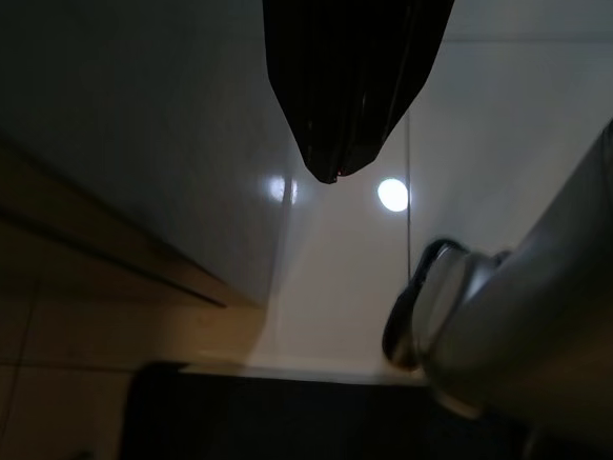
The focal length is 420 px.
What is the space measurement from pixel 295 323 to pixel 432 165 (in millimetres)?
320

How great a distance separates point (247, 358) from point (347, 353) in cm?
15.1

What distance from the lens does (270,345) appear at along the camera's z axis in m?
0.627

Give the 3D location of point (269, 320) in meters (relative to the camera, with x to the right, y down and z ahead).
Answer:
(-0.056, 0.137, 0.628)

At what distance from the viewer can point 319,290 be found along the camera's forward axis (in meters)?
0.628

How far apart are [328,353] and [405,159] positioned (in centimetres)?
31.7

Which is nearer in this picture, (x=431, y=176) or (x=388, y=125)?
(x=388, y=125)

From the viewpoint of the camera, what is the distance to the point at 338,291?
0.628 metres

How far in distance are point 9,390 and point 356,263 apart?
64.2cm

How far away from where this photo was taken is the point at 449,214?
2.106 feet

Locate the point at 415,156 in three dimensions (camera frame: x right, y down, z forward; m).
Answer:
(0.169, -0.114, 0.650)

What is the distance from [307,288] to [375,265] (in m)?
0.108

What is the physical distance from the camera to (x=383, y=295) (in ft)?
2.050

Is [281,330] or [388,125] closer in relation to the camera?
[388,125]

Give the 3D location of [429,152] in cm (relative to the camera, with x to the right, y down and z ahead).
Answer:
(19.1, -12.1, 65.2)

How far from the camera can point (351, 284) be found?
62.8 centimetres

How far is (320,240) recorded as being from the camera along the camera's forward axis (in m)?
0.632

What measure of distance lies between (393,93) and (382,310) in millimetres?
570

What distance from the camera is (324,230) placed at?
2.076ft

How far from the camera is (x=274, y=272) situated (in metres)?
0.629
